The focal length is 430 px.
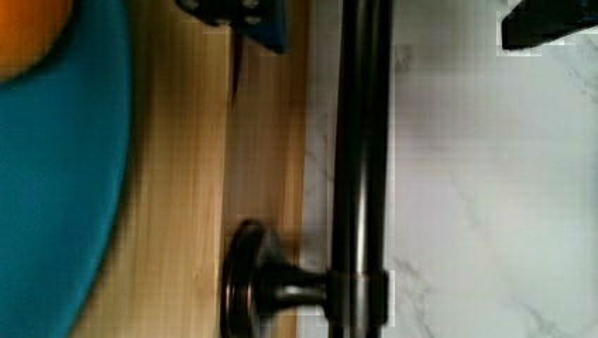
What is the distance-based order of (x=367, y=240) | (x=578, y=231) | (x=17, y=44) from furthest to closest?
(x=578, y=231) > (x=367, y=240) > (x=17, y=44)

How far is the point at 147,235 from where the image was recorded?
5.68 inches

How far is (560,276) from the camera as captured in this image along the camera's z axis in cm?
23.5

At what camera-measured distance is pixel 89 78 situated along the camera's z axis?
138 mm

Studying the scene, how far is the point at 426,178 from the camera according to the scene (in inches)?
9.99

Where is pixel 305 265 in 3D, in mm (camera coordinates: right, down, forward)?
(0, 62, 267)

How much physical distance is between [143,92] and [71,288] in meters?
0.07

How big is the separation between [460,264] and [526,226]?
41mm

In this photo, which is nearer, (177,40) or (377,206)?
(177,40)

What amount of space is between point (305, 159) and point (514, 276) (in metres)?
0.14

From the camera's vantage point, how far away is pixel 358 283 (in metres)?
0.17

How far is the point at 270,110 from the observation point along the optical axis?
212mm

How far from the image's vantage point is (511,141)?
24.4 centimetres

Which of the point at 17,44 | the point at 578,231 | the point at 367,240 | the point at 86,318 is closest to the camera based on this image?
the point at 17,44

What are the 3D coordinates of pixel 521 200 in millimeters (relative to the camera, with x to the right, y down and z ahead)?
(119, 20, 241)

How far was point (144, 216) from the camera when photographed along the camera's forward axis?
145 millimetres

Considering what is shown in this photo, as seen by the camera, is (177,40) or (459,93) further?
(459,93)

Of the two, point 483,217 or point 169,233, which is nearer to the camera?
point 169,233

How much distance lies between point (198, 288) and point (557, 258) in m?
0.20

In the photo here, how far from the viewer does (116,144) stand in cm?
12.7

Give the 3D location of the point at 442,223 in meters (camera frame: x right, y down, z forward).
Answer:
(0.078, 0.034, 0.250)

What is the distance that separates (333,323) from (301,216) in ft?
0.34

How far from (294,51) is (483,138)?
0.12 metres
